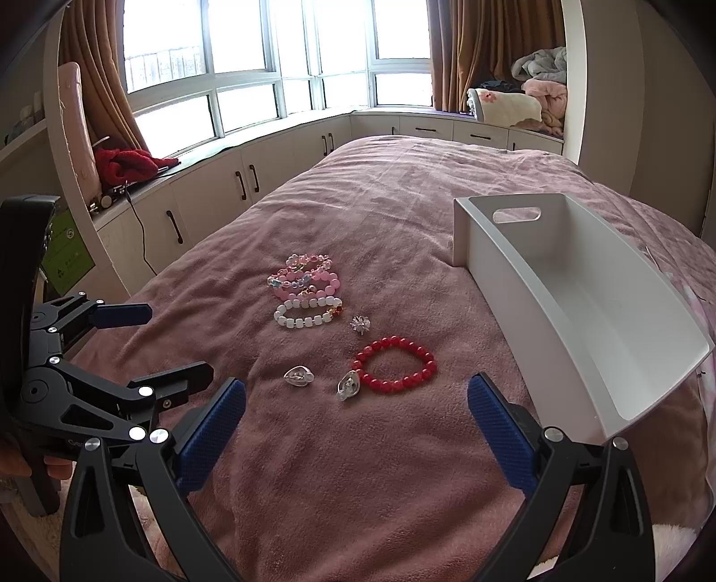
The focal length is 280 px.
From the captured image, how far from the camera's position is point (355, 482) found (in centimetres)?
17.1

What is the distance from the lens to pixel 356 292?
32.1 cm

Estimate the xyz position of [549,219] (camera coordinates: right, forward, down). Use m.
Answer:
(0.267, 0.302, -0.109)

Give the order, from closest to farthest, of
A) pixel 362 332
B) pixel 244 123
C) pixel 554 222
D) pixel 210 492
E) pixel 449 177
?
pixel 210 492 < pixel 362 332 < pixel 554 222 < pixel 449 177 < pixel 244 123

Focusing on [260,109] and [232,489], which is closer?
[232,489]

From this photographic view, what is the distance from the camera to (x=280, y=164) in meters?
1.16

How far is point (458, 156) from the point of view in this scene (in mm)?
658

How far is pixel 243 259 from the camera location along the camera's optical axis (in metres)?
0.37

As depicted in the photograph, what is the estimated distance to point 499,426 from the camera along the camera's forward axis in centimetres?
7.9

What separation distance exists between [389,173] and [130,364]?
23.91 inches

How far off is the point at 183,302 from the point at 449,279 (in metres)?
0.35

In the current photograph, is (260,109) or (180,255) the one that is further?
(260,109)

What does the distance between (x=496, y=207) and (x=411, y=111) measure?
171.5 cm

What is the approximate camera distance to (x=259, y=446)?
0.20m

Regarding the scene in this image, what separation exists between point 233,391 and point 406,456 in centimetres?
14.6

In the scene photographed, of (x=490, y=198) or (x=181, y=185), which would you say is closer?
(x=490, y=198)

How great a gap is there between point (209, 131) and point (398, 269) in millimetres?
1742

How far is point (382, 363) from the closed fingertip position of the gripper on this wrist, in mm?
127

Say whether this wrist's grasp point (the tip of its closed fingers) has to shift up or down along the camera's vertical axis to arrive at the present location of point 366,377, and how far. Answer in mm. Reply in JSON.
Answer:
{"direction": "down", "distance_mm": 34}

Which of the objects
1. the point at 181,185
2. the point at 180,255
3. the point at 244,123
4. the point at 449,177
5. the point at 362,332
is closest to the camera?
the point at 362,332

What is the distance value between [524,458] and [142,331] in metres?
0.40

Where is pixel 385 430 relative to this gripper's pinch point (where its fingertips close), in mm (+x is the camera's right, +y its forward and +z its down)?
(21, 70, 68)

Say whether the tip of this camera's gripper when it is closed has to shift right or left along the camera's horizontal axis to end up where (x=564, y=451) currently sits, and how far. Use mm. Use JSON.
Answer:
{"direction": "right", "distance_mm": 58}

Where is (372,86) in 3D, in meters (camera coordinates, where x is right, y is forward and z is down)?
(0.129, 1.863, -1.827)

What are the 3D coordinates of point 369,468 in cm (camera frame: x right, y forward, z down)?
(0.9, 17.8, 12.8)

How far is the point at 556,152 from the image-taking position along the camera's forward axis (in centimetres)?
119.0

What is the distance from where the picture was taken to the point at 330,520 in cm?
15.0
